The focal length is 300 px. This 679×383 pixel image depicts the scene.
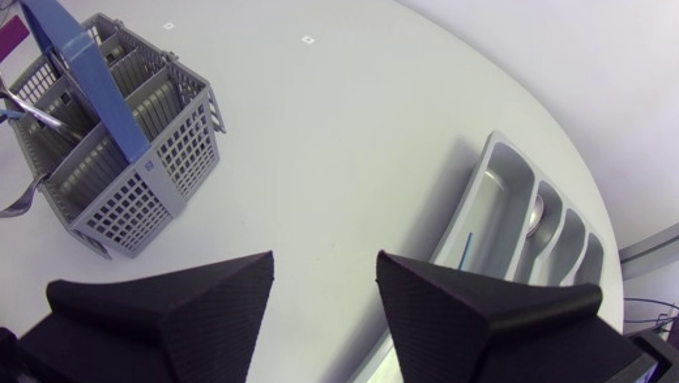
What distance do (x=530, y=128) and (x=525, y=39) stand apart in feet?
0.615

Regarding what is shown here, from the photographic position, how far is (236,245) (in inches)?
10.64

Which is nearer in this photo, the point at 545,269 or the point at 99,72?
the point at 99,72

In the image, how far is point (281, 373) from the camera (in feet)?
0.760

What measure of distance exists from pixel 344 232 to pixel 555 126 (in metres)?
0.521

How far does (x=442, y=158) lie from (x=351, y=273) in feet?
0.635

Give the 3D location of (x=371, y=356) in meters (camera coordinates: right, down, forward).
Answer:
(0.028, 0.140, 0.224)

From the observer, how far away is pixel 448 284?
0.074m

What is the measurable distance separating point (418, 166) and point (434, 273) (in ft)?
0.939

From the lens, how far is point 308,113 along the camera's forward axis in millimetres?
352

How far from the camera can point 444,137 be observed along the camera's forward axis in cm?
38.9

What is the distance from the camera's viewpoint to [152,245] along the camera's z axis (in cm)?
24.7

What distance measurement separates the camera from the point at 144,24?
0.360 m

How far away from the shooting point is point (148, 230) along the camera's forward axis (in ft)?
0.750

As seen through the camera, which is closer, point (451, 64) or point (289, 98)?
point (289, 98)

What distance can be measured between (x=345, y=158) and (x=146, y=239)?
0.753ft

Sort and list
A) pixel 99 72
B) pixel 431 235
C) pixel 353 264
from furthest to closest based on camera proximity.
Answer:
pixel 431 235 > pixel 353 264 > pixel 99 72

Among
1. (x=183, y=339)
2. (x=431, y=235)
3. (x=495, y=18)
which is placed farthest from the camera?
(x=495, y=18)

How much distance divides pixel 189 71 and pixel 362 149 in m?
0.213

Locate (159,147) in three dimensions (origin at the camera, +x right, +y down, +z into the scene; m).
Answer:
(-0.125, -0.030, 0.178)

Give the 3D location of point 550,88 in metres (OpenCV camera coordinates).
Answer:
(0.458, -0.216, 0.494)

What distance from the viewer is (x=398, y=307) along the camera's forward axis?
101 mm

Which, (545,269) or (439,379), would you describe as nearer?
(439,379)
